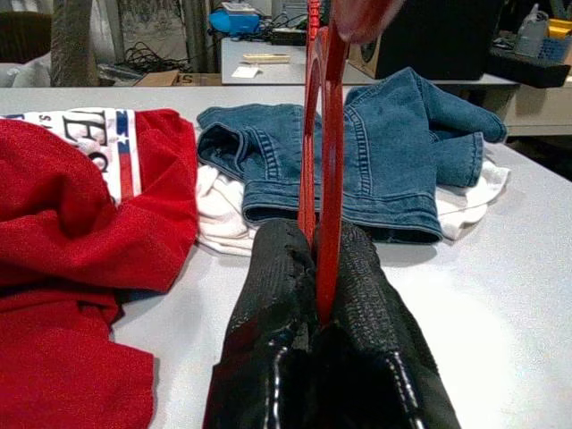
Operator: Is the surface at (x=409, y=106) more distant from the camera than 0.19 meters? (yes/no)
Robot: yes
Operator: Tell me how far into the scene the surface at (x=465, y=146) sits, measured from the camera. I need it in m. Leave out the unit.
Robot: 0.362
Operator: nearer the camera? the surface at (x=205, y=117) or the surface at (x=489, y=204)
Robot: surface at (x=489, y=204)
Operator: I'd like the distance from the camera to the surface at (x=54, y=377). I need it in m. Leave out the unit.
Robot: 0.167
